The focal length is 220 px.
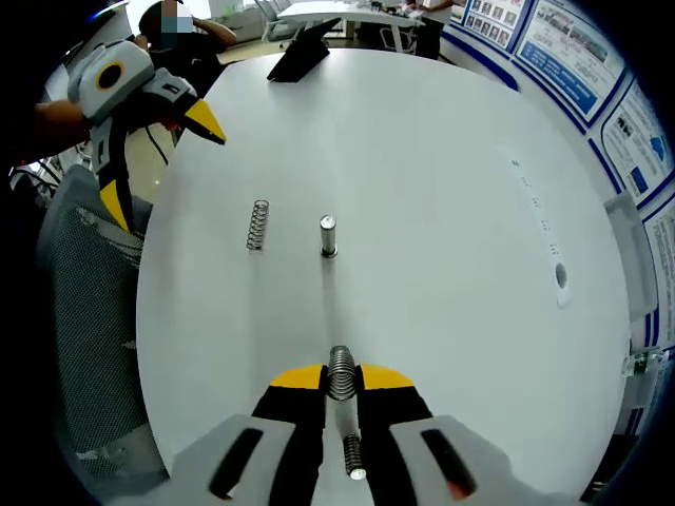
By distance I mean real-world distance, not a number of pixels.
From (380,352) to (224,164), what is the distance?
287 mm

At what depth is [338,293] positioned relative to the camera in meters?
0.20

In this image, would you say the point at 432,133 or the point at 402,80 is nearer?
the point at 432,133

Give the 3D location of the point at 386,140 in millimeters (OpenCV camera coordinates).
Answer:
(61, -162, 266)

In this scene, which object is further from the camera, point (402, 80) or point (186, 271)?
point (402, 80)

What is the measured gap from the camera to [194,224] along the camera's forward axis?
0.706ft

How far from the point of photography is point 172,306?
0.603 feet

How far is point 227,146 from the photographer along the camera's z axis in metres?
0.26

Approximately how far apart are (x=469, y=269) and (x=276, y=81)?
467 millimetres

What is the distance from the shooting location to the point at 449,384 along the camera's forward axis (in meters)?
0.17

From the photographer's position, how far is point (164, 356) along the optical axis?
165 mm

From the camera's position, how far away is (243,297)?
0.632ft

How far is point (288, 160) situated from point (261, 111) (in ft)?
0.47

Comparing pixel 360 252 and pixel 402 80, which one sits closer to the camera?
pixel 360 252

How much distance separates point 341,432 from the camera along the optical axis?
0.16m

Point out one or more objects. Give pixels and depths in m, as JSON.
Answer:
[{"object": "spring", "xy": [340, 371], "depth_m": 0.113}]

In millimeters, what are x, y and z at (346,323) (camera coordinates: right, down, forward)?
(4, 55, 190)

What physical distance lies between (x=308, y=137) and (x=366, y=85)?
0.20 meters
